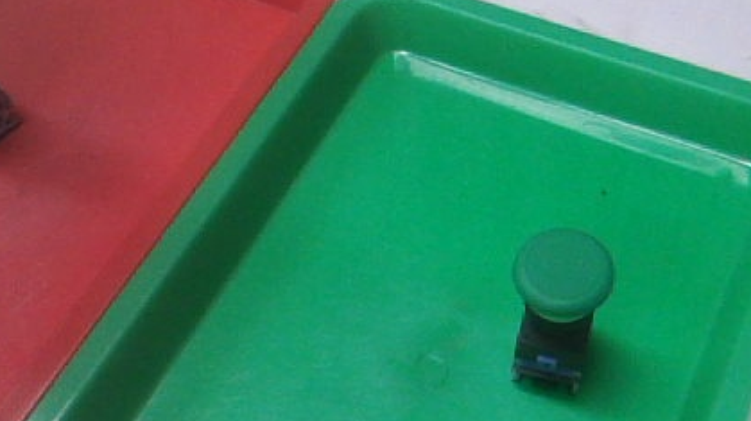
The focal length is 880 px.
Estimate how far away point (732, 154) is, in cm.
44.2
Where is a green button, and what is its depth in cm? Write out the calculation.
Pixel: (561, 271)
Opposite edges: (530, 240), (596, 306)
Span in pixels = sqrt((596 - 530)^2 + (306 - 240)^2) = 93 px
Physical span ≈ 3.6 cm
Distance from the camera = focal length * physical span / span in pixels = 880 * 3.6 / 93 = 34.1 cm
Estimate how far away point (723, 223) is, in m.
0.429
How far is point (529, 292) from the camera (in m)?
0.326
